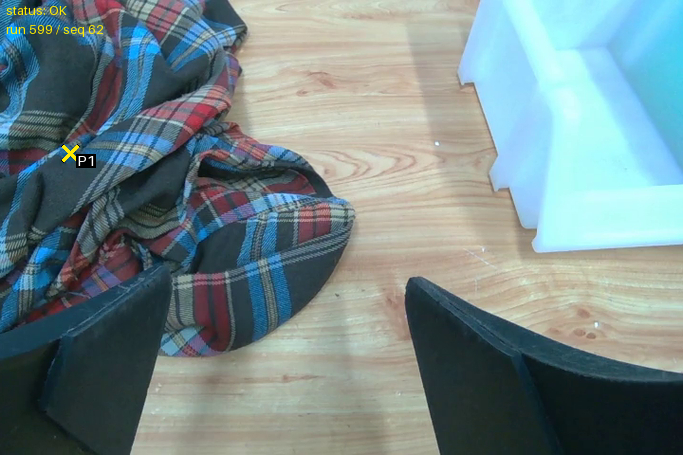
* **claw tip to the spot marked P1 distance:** 12.9cm
